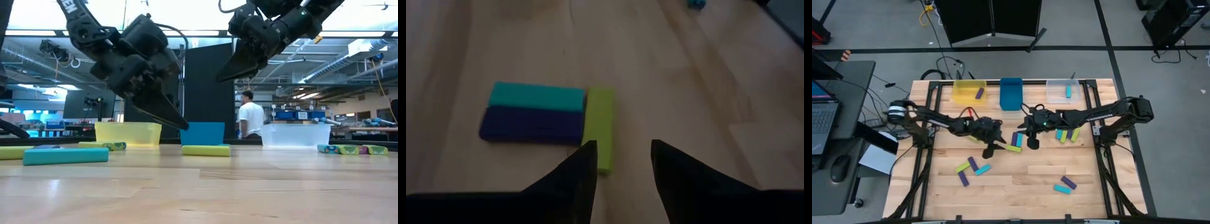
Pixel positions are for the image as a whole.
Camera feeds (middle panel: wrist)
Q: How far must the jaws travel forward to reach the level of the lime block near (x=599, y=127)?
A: 5.3 cm
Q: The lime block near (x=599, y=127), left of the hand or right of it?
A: left
